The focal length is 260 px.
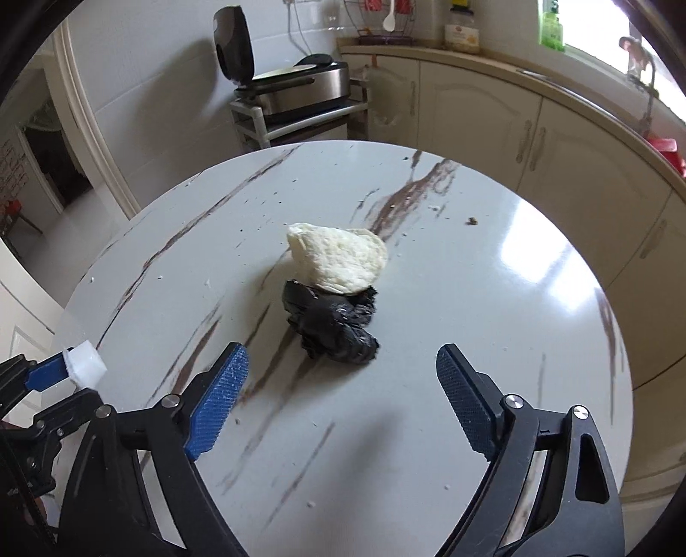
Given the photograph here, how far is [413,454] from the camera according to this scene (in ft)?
0.338

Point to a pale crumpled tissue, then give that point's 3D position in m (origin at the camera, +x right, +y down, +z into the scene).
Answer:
(339,259), at (0.000, -0.009, 0.139)

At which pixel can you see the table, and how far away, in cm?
(472, 221), 19.5 cm

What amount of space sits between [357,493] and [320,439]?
3.5 cm

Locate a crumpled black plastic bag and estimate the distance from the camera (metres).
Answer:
(335, 326), 0.122 metres

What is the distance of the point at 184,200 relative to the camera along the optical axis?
0.273 meters

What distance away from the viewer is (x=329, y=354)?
0.442ft

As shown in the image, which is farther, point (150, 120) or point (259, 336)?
point (150, 120)

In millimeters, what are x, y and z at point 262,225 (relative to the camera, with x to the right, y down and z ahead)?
(-67, -44, 218)

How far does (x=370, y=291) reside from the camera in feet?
0.473

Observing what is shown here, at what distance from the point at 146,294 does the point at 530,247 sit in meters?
0.326

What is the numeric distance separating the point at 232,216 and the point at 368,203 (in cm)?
12.7

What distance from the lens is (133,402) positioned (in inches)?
4.97

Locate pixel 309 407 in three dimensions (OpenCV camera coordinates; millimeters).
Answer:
(-16, 68, 124)

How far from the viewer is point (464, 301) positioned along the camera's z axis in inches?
6.00

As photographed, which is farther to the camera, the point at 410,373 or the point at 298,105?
the point at 298,105

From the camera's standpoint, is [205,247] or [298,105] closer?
[205,247]

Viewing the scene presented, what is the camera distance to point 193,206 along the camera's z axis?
259 mm

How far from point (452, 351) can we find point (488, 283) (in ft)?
0.279

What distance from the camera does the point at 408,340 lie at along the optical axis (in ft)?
0.465
